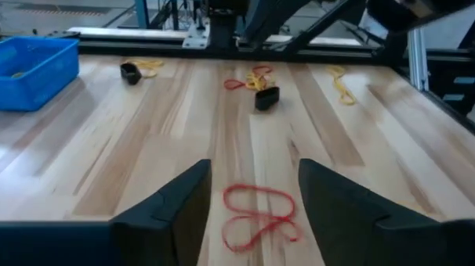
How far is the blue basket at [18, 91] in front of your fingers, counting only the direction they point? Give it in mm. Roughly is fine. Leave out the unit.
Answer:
220
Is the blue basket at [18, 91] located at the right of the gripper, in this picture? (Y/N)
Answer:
N
